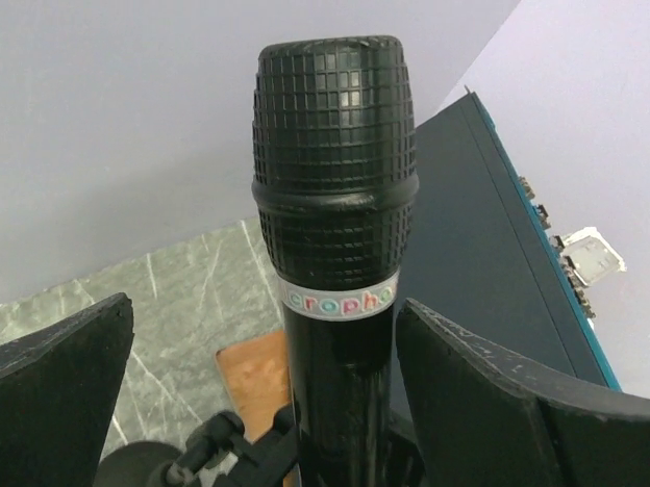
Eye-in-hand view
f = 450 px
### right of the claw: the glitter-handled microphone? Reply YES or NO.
YES

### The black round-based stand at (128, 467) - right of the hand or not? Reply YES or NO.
NO

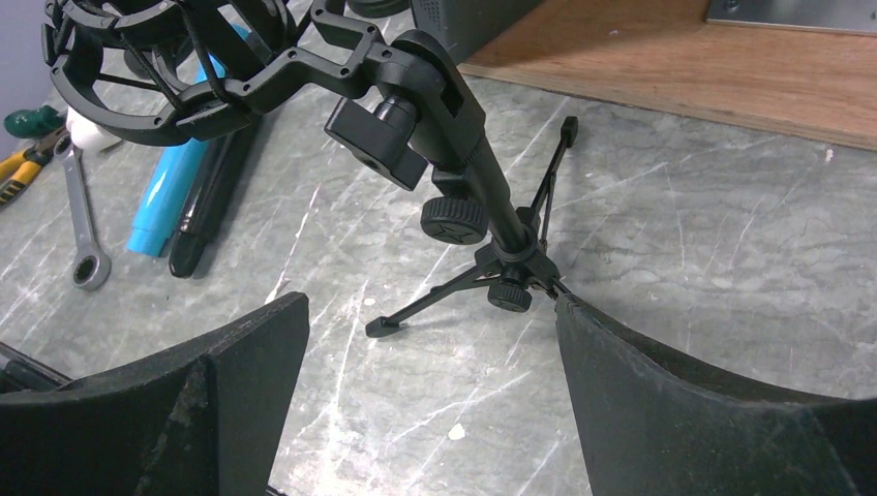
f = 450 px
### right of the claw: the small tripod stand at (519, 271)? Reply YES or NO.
YES

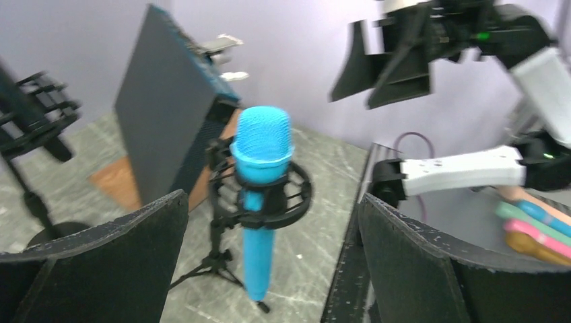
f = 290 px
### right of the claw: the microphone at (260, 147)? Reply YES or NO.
NO

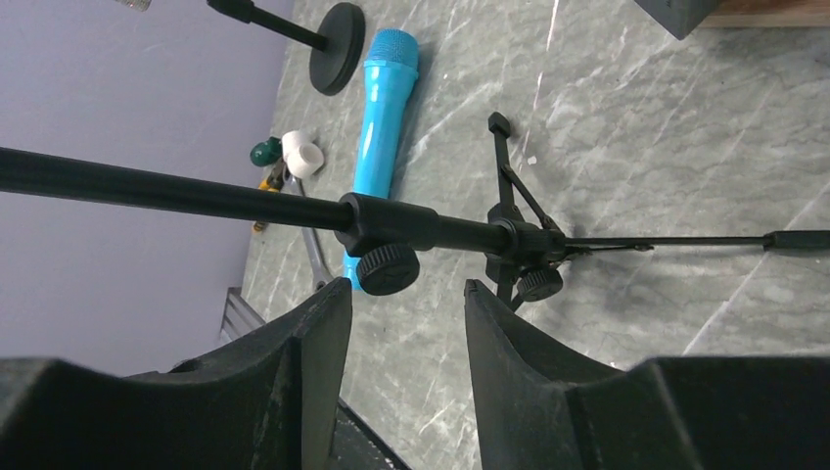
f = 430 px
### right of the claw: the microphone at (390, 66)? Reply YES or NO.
NO

